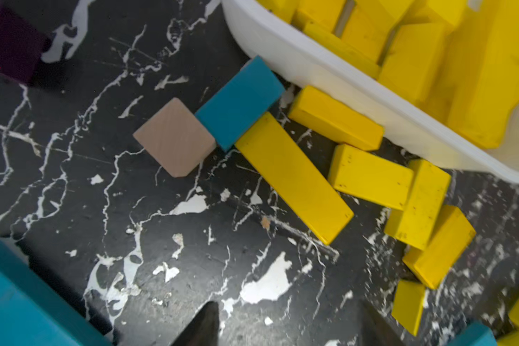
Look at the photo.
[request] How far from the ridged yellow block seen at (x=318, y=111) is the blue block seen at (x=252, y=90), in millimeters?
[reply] 40
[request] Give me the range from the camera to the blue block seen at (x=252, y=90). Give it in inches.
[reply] 5.3
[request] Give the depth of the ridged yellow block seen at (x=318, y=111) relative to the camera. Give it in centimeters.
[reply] 14.0
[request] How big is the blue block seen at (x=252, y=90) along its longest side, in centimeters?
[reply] 4.8
